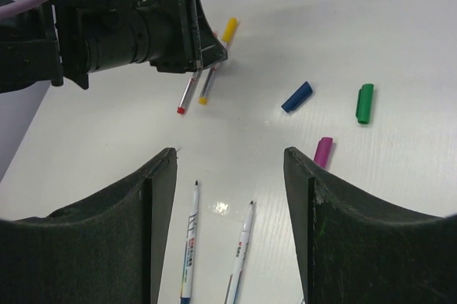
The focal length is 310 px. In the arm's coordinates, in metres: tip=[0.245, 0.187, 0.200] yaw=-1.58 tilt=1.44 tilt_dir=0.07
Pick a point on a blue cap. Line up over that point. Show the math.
Blue cap: pixel (296, 97)
Going straight down, the gripper lands at: (331, 221)
Offset right in the image: about -0.014 m
Offset up in the image: about 0.138 m
Image right, in the arm's axes = (cos(yaw), sin(yaw)) = (cos(-1.58), sin(-1.58)) = (-0.009, -1.000)
Image up, in the arm's axes = (-sin(yaw), cos(yaw)) = (1.000, -0.009)
Move = offset right * image right + offset up * image up = -0.014 * (-0.009, -1.000) + 0.138 * (1.000, -0.009) = (0.138, 0.013) m
Target = tip + move = (0.245, 0.187) + (0.138, 0.013) = (0.383, 0.200) m
Distance to move = sqrt(0.138^2 + 0.013^2) = 0.139 m
Lined up to begin with (within 0.02 m)? 0.139 >= 0.02, so no
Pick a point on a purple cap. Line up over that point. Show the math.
Purple cap: pixel (322, 152)
Going straight down, the gripper lands at: (331, 221)
Offset right in the image: about 0.004 m
Offset up in the image: about 0.066 m
Image right, in the arm's axes = (cos(yaw), sin(yaw)) = (cos(-1.58), sin(-1.58)) = (-0.009, -1.000)
Image up, in the arm's axes = (-sin(yaw), cos(yaw)) = (1.000, -0.009)
Move = offset right * image right + offset up * image up = 0.004 * (-0.009, -1.000) + 0.066 * (1.000, -0.009) = (0.066, -0.005) m
Target = tip + move = (0.245, 0.187) + (0.066, -0.005) = (0.311, 0.182) m
Distance to move = sqrt(0.066^2 + (-0.005)^2) = 0.066 m
Lined up to begin with (within 0.02 m)? 0.066 >= 0.02, so no
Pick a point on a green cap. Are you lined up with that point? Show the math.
Green cap: pixel (365, 102)
Going straight down, the gripper lands at: (331, 221)
Offset right in the image: about 0.054 m
Offset up in the image: about 0.109 m
Image right, in the arm's axes = (cos(yaw), sin(yaw)) = (cos(-1.58), sin(-1.58)) = (-0.009, -1.000)
Image up, in the arm's axes = (-sin(yaw), cos(yaw)) = (1.000, -0.009)
Move = offset right * image right + offset up * image up = 0.054 * (-0.009, -1.000) + 0.109 * (1.000, -0.009) = (0.109, -0.055) m
Target = tip + move = (0.245, 0.187) + (0.109, -0.055) = (0.354, 0.132) m
Distance to move = sqrt(0.109^2 + (-0.055)^2) = 0.122 m
Lined up (within 0.02 m)? 0.122 >= 0.02, so no
